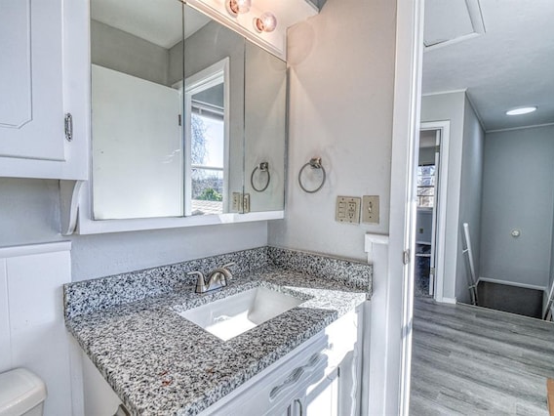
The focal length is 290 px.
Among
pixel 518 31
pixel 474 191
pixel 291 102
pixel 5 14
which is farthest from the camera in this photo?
pixel 474 191

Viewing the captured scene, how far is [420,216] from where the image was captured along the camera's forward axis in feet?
20.7

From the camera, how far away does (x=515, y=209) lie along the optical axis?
4876 mm

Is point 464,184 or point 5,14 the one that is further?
point 464,184

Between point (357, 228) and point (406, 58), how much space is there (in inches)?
29.0

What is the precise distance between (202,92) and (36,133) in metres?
0.69

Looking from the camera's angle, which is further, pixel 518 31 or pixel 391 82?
pixel 518 31

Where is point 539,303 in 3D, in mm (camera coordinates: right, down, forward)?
(3995, 1448, 4391)

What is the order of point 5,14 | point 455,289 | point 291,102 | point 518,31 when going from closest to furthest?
point 5,14, point 291,102, point 518,31, point 455,289

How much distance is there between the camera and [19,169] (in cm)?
66

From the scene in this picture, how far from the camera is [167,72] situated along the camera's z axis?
110cm

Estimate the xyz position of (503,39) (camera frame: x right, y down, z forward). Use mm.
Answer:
(1646, -1221, 2096)

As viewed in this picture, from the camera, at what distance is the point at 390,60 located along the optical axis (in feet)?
4.00

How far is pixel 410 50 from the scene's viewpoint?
3.80 ft

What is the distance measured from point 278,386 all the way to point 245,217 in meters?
0.73

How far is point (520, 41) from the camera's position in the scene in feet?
6.97

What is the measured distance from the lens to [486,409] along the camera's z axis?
1.71 m

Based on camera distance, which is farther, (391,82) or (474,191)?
(474,191)

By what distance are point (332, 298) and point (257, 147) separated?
81 centimetres

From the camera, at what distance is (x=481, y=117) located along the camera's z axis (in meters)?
4.28

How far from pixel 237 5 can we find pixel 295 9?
0.98 ft

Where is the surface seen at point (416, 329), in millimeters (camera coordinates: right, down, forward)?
(1335, 1160, 2747)

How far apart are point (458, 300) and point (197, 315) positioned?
3592mm
